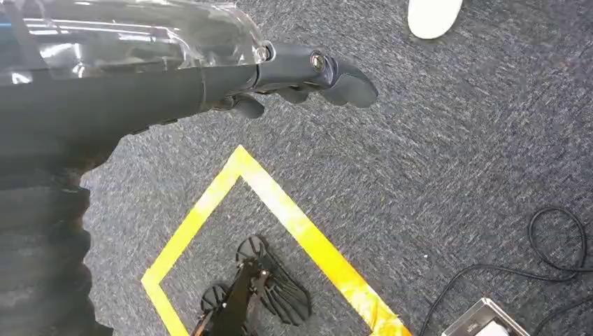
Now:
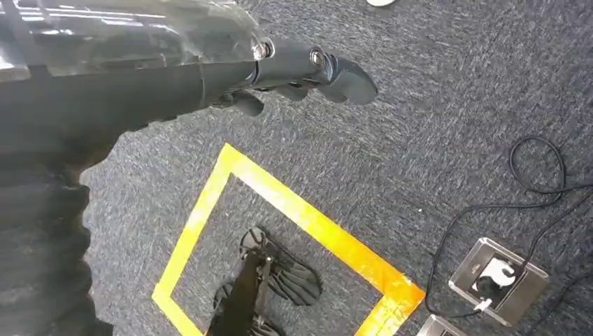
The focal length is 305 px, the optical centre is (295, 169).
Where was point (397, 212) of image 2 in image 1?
[402, 253]
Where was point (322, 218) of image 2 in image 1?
[324, 242]
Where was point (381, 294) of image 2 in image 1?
[370, 330]
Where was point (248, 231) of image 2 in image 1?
[247, 238]
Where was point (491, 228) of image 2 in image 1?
[496, 290]
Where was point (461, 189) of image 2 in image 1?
[473, 244]
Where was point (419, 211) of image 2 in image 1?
[425, 256]
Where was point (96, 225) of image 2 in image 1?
[97, 197]
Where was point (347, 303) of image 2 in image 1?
[335, 331]
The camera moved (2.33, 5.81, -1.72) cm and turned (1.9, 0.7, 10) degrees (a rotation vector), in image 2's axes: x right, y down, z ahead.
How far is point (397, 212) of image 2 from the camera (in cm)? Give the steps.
Match in image 1: (402, 253)
Lens distortion: small
Corrected for the turn = (402, 253) rotated by (-1.9, -0.7, -10) degrees = (413, 244)
Parallax in y = 244 - 212 = 32 px
Pixels from centre = 244 - 169 = 75 px
Depth = (focal length * move down - pixels from centre * move ahead) / parallax = (305 * 5.81 - 75 * (-1.72)) / 32 = (1772.05 - (-129)) / 32 = 1901.05 / 32 = 59.4 cm
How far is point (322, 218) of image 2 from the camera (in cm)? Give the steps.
Match in image 1: (324, 242)
Lens distortion: small
Corrected for the turn = (324, 242) rotated by (-1.9, -0.7, -10) degrees = (334, 247)
Parallax in y = 247 - 218 = 29 px
Pixels from centre = 247 - 169 = 78 px
Depth = (focal length * move down - pixels from centre * move ahead) / parallax = (305 * 5.81 - 78 * (-1.72)) / 29 = (1772.05 - (-134.16)) / 29 = 1906.21 / 29 = 65.7 cm
